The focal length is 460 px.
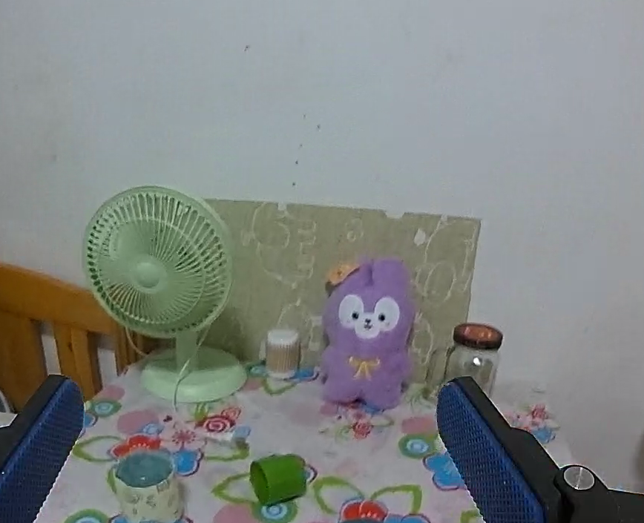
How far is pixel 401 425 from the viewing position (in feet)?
2.038

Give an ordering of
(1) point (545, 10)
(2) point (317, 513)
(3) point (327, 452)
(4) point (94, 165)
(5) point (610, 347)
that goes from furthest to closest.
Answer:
(4) point (94, 165) → (5) point (610, 347) → (1) point (545, 10) → (3) point (327, 452) → (2) point (317, 513)

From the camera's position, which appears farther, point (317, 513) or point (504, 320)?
point (504, 320)

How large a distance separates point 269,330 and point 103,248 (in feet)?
1.075

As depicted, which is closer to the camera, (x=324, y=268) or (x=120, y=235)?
(x=120, y=235)

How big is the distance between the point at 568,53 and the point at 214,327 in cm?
77.6

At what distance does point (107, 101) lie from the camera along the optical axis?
2.411 feet

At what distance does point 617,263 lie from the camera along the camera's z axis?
66.3cm

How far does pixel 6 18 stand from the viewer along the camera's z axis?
0.723 metres

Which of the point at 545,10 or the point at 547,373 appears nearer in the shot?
the point at 545,10

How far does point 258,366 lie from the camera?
78.0 cm

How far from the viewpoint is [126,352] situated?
2.597 feet

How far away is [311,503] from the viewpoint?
0.456 m

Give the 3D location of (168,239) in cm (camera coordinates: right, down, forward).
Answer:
(-19.3, -2.7, 55.2)

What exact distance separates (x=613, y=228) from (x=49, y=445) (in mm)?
800

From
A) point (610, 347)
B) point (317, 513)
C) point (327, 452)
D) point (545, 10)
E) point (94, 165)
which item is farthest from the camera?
point (94, 165)

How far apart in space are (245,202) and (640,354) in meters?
0.773

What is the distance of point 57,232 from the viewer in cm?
80.9

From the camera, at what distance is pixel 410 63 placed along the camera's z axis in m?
0.654

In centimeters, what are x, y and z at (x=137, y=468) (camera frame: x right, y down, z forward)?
(-17.5, 20.6, 39.1)

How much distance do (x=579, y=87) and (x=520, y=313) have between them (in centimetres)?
38.3

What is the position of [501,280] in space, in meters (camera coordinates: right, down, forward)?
(0.294, 0.032, 0.704)

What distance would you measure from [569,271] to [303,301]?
454 millimetres
